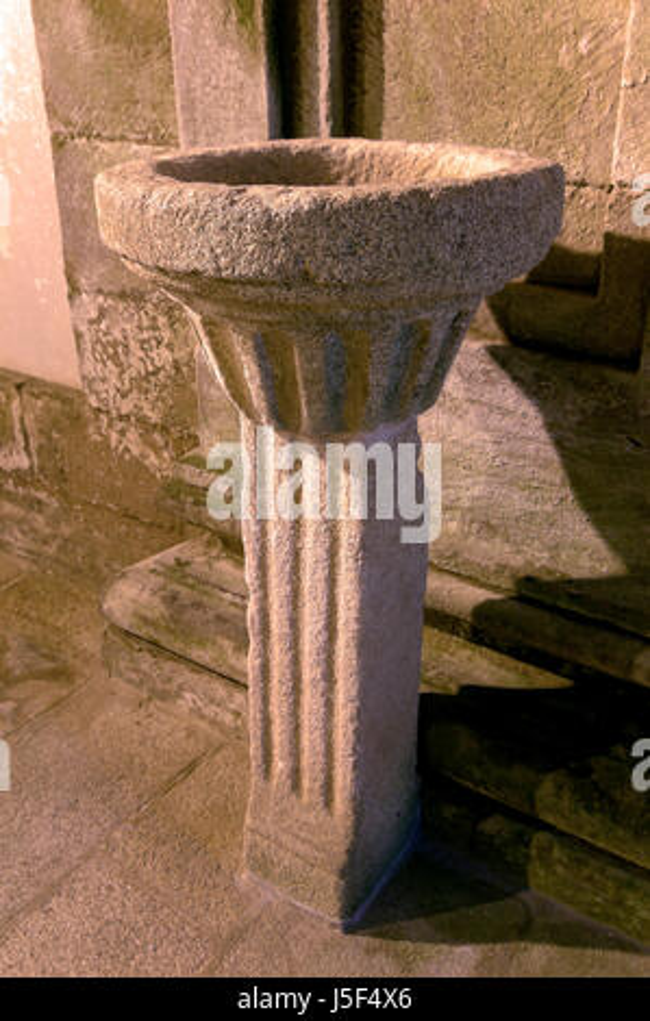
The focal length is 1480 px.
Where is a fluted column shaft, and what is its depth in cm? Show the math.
Location: (333, 683)
Edge pixels: (325, 444), (333, 917)
Apparent size = √((333 - 325)² + (917 - 444)²) = 473 px
True size ≈ 63.6 cm
Distance from the camera = focal length · true size / apparent size = 1480 · 63.6 / 473 = 199.0 cm
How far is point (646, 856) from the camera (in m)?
1.985
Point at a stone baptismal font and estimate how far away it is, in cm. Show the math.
Location: (318, 374)
Edge pixels: (331, 140), (331, 915)
Apparent size = 915 - 140 = 775 px
True size ≈ 92.2 cm
Distance from the camera = focal length · true size / apparent size = 1480 · 92.2 / 775 = 176.1 cm
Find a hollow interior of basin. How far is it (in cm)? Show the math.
Location: (335, 164)
Edge pixels: (157, 168), (514, 164)
Apparent size = √((514 - 157)² + (168 - 164)²) = 357 px
True size ≈ 47.0 cm
Distance from the camera = focal length · true size / apparent size = 1480 · 47.0 / 357 = 194.8 cm
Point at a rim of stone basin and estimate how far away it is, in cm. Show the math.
Location: (335, 213)
Edge pixels: (101, 213), (557, 218)
Apparent size = √((557 - 101)² + (218 - 213)²) = 456 px
True size ≈ 48.3 cm
Distance from the camera = focal length · true size / apparent size = 1480 · 48.3 / 456 = 156.8 cm
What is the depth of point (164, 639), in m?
2.530
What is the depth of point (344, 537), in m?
1.839
